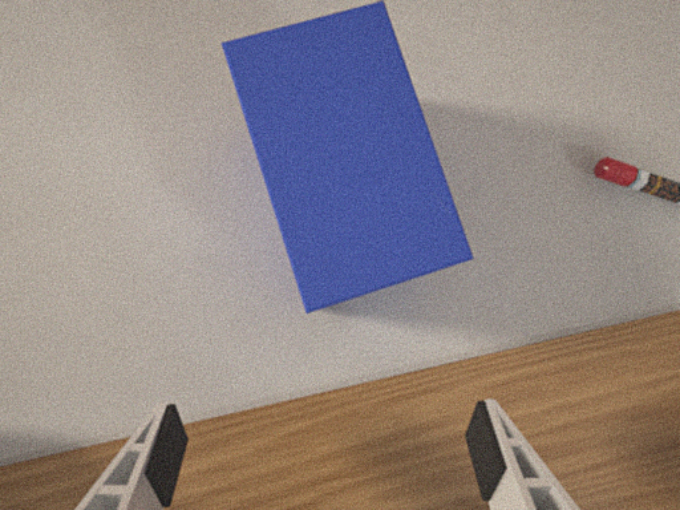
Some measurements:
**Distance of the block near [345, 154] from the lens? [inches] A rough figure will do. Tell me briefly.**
About 4 in from the camera.

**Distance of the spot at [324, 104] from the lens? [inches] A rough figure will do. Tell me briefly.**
About 4 in from the camera.

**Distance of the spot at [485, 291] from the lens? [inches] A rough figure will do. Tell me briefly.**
About 6 in from the camera.

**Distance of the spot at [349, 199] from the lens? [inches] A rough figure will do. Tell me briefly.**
About 4 in from the camera.

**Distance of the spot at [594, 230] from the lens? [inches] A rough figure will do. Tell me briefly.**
About 6 in from the camera.

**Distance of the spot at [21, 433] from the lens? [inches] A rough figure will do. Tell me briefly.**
About 6 in from the camera.

